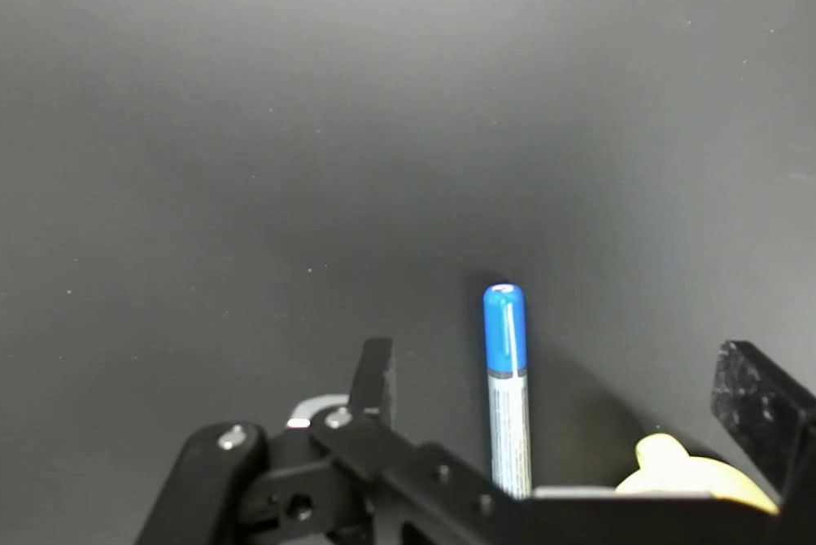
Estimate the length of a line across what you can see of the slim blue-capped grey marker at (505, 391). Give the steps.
Actual span: about 1.9 cm
Edge pixels: (487, 392), (528, 390)
Apparent span = sqrt((528 - 487)^2 + (392 - 390)^2) = 41 px
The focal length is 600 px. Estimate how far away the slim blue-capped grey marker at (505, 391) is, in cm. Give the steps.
Distance from the camera = focal length * actual span / apparent span = 600 * 1.9 / 41 = 27.8 cm
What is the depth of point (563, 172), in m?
0.255
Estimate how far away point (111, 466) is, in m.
0.299
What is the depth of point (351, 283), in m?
0.271
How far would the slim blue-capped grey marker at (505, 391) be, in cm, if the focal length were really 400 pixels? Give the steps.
Distance from the camera = focal length * actual span / apparent span = 400 * 1.9 / 41 = 18.5 cm
